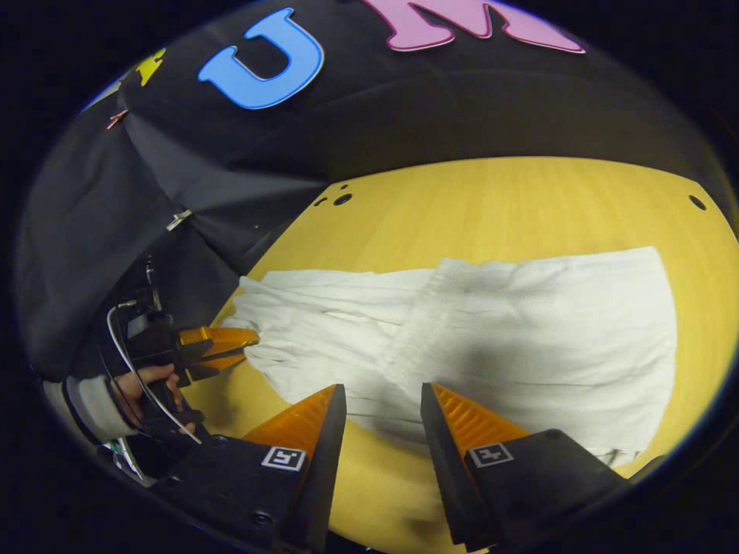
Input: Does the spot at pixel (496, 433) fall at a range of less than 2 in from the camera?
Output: no
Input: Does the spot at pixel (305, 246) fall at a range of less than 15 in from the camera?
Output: no
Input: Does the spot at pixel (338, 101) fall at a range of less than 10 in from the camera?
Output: no
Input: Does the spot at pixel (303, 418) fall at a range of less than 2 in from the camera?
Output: no
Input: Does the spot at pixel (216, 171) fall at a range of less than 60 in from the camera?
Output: yes
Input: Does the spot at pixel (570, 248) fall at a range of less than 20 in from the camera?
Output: yes
